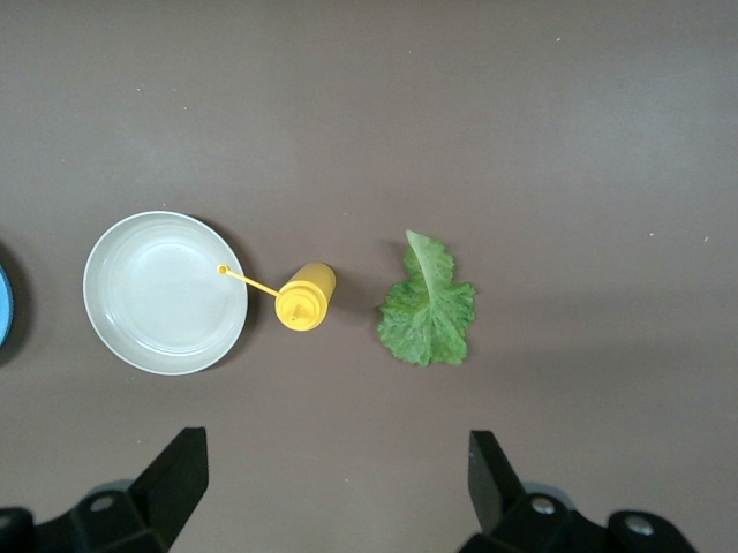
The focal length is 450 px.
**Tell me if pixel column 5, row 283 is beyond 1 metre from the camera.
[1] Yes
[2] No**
2

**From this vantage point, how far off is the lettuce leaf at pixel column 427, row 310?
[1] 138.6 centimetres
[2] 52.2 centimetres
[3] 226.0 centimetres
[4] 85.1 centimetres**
2

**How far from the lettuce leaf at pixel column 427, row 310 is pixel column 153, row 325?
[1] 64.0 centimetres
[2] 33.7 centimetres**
2

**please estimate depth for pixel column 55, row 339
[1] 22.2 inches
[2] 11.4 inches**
1

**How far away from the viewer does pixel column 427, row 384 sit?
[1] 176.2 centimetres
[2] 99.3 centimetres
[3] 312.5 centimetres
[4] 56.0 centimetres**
4

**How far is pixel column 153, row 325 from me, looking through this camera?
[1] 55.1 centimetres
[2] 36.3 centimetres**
1

